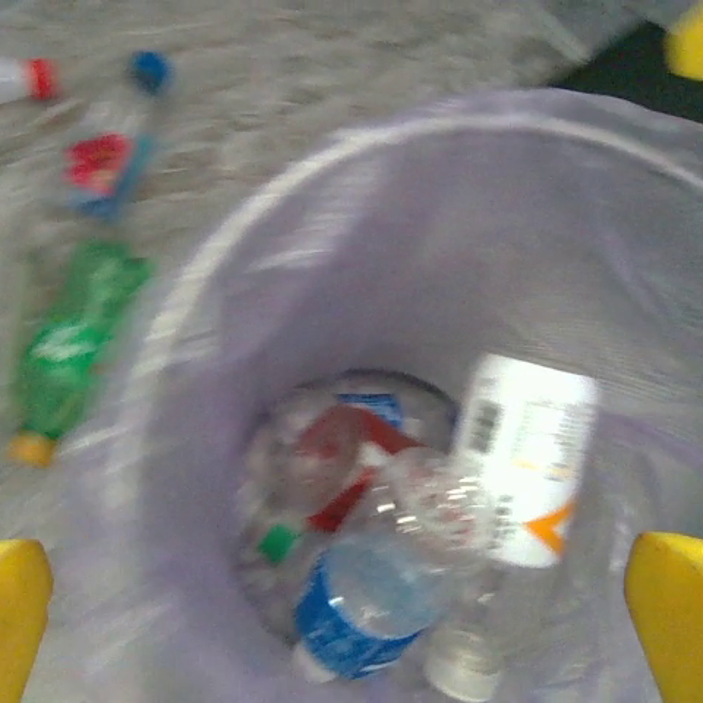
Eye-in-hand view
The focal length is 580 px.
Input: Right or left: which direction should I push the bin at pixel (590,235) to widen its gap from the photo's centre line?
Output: right
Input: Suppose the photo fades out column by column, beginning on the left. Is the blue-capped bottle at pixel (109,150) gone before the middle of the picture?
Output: yes
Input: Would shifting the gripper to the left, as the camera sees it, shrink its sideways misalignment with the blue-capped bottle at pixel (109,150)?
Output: yes
